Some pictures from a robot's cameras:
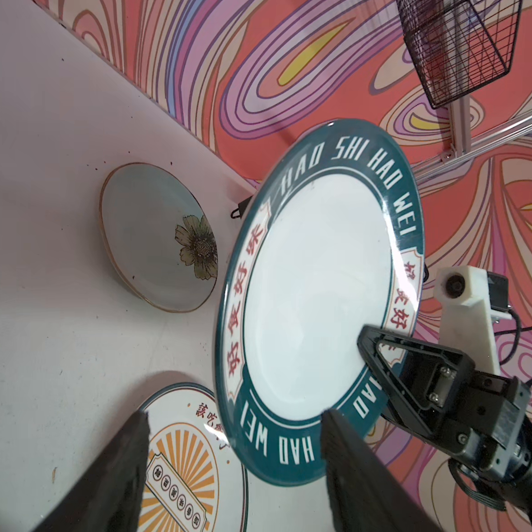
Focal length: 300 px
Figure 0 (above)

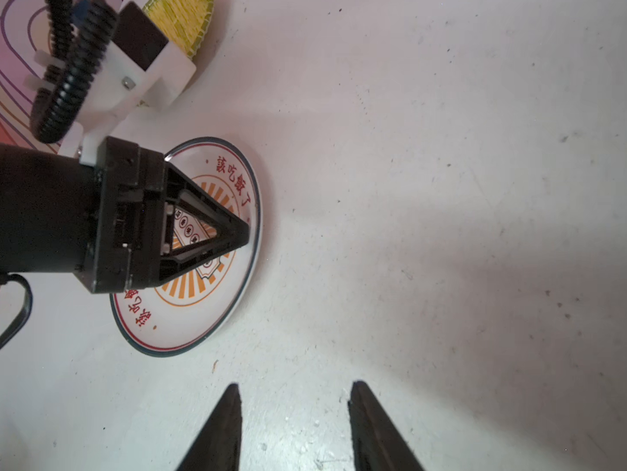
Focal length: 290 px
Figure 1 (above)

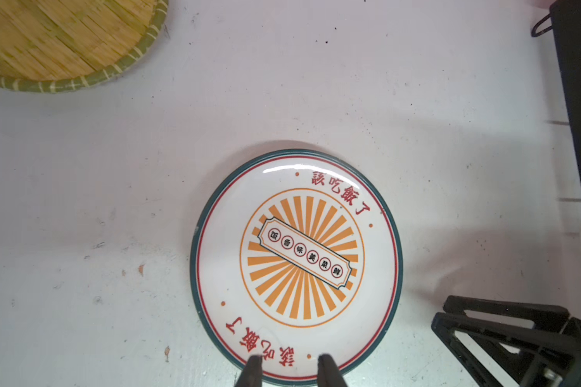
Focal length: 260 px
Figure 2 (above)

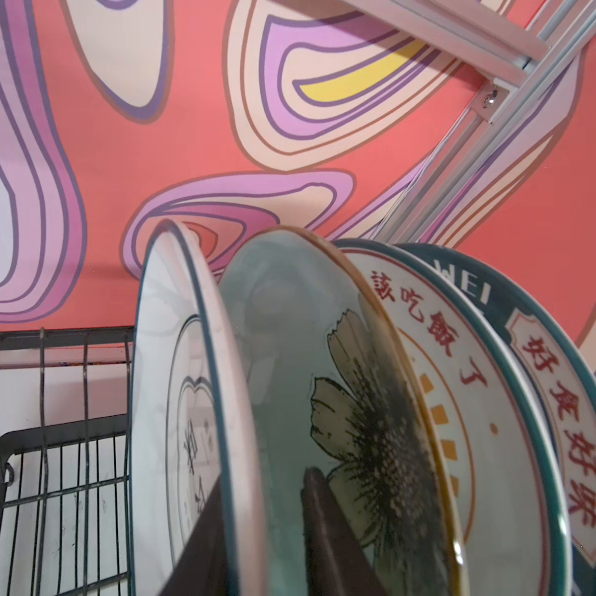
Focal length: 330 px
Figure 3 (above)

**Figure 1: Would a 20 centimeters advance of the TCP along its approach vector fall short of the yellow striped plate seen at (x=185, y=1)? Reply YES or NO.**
YES.

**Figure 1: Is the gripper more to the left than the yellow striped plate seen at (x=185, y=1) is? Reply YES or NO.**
NO.

